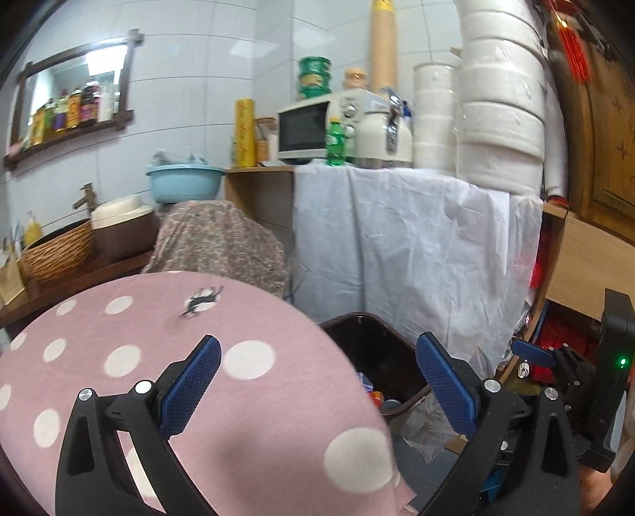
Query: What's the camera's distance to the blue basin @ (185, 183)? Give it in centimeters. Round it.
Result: 75cm
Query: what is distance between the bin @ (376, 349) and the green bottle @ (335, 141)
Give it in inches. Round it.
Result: 24in
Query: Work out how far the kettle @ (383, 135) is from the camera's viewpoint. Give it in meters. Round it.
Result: 0.55m
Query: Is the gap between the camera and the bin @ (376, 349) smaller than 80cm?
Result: Yes
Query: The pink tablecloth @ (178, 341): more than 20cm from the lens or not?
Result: Yes
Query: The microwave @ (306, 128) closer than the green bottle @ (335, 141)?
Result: No
